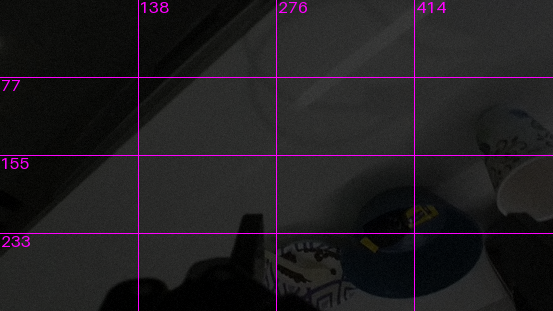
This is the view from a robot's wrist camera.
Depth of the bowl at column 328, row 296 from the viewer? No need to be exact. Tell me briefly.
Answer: 64 centimetres, roughly.
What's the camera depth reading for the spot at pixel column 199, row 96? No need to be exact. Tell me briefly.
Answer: About 50 centimetres from the camera.
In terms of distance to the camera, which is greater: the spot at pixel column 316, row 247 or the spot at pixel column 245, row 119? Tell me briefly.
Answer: I think the spot at pixel column 316, row 247.
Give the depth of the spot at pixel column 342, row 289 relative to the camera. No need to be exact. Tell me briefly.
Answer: Close to 63 centimetres.
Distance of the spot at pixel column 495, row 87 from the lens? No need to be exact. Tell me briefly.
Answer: I'd say 48 centimetres.
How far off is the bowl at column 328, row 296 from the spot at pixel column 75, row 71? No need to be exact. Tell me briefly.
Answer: approx 129 centimetres
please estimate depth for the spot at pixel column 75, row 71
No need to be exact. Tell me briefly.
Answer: Close to 157 centimetres.
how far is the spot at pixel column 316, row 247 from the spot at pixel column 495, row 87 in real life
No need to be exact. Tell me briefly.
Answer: ~30 centimetres
